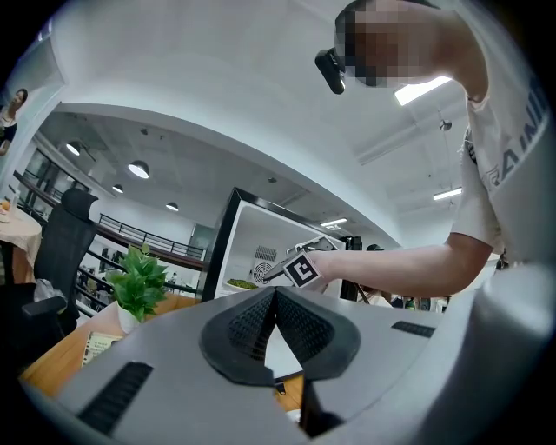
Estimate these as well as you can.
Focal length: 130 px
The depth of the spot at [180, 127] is 99.5 centimetres.
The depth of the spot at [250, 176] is 290.3 centimetres.
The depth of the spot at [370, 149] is 207.1 centimetres.
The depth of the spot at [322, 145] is 185.1 centimetres.
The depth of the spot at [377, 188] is 261.0 centimetres.
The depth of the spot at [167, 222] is 412.7 centimetres.
